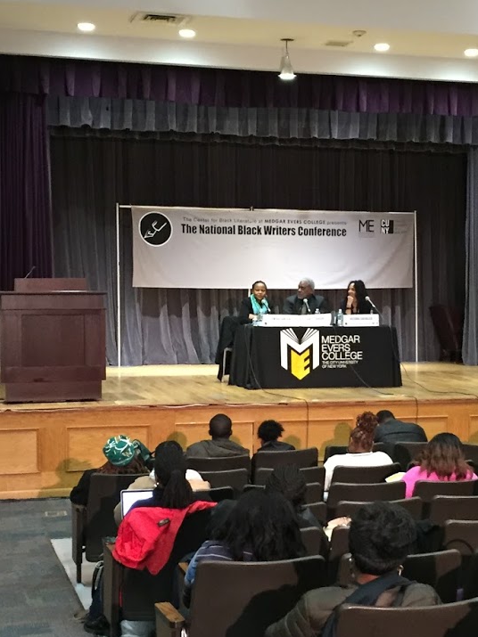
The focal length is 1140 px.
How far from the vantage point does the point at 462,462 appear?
5428mm

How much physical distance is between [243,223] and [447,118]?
282 cm

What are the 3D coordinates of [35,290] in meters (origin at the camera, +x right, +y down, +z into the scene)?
(-1.69, -0.23, 9.68)

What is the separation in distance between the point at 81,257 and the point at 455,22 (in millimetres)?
5604

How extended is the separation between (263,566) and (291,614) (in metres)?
0.61

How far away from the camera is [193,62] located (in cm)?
1192

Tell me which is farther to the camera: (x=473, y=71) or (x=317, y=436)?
(x=473, y=71)

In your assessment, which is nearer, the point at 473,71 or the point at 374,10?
the point at 374,10

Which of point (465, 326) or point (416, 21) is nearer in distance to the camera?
point (416, 21)

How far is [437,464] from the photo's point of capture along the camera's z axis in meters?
5.44

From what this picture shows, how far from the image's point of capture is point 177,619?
3.73m

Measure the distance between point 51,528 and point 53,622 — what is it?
2360 mm

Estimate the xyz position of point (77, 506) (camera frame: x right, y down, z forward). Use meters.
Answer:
(-0.89, 1.04, 6.38)

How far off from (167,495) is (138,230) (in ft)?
31.5

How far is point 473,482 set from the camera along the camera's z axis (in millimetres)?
5330

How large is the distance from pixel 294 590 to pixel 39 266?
855cm

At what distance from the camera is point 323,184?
15.1 meters

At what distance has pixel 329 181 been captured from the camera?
15.2 metres

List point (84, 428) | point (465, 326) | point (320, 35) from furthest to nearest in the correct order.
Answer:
1. point (465, 326)
2. point (320, 35)
3. point (84, 428)

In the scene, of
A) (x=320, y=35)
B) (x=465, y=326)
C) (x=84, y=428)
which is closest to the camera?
(x=84, y=428)

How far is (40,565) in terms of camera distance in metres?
6.93

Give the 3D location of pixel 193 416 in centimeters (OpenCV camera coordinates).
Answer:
(-38, 83, 972)

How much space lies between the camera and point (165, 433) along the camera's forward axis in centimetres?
961
